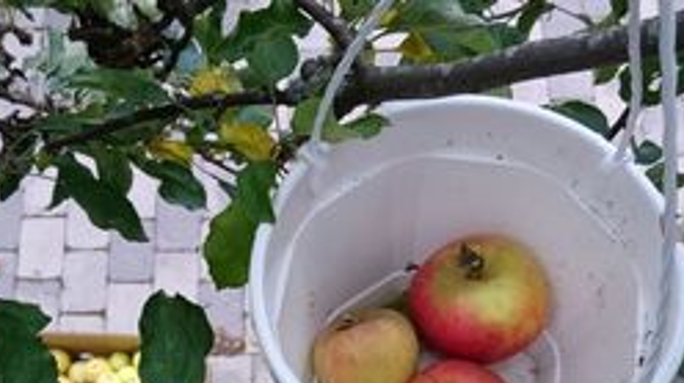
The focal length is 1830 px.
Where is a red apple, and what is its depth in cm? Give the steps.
Pixel: (481, 298)
Opposite edges: (409, 307), (550, 290)
Apparent size = √((550 - 409)² + (307 - 290)²) = 142 px
True size ≈ 9.7 cm
Distance = focal length · true size / apparent size = 1830 · 9.7 / 142 = 125.0 cm
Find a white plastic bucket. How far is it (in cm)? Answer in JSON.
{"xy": [481, 197], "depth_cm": 125.0}
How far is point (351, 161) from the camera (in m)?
1.183
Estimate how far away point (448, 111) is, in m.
1.171
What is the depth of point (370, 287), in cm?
135.1
